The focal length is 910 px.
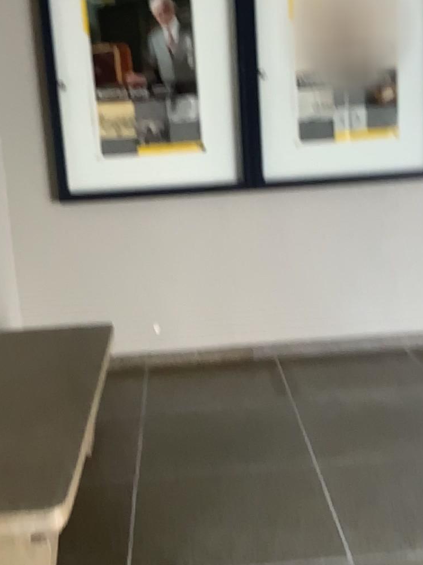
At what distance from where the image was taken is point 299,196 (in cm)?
458

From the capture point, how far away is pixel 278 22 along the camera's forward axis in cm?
438

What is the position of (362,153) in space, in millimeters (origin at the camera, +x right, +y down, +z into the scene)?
(756, -641, 4527)

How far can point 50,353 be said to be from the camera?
350 centimetres

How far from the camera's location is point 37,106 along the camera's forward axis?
4420mm

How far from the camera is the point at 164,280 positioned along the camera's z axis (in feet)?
15.2

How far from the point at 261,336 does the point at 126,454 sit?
1318 millimetres

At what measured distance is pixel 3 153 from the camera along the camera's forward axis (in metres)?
4.46

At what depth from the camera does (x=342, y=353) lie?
4.71 m

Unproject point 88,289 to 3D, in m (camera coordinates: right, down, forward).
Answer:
(-0.62, 0.03, 4.62)

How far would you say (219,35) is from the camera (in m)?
4.38

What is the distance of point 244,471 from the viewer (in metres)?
3.41

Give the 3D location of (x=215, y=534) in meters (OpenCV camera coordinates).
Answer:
(0.01, 0.82, 2.96)
